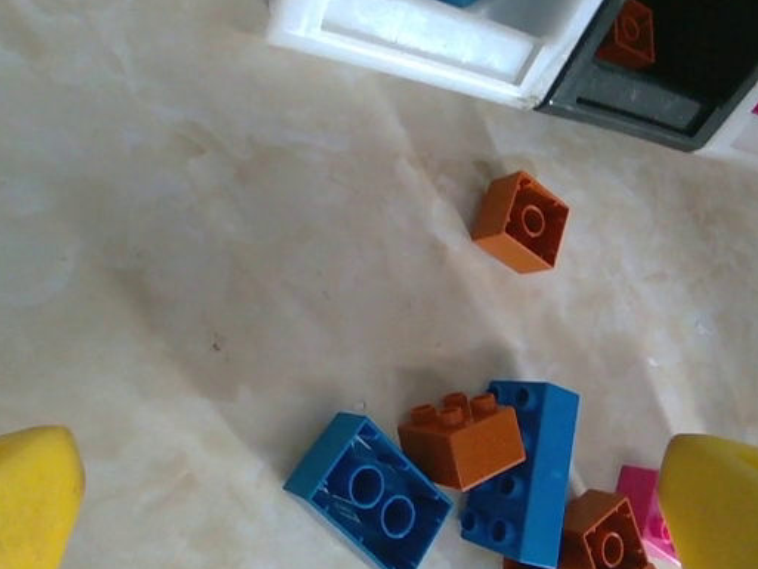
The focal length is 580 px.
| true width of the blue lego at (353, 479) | 1.2 inches. |
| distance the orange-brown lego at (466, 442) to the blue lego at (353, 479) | 1.6 inches. |
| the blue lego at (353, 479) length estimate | 2.0 inches. |
